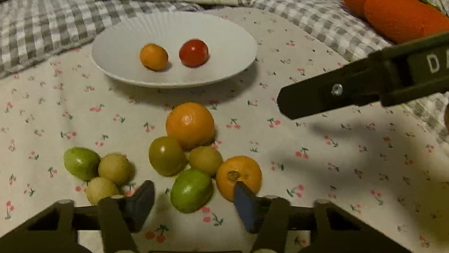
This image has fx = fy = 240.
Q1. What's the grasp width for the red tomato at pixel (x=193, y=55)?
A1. 4 centimetres

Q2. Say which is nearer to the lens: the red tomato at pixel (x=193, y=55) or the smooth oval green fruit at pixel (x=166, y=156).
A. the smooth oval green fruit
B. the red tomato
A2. A

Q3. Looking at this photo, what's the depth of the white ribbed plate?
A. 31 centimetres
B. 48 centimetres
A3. A

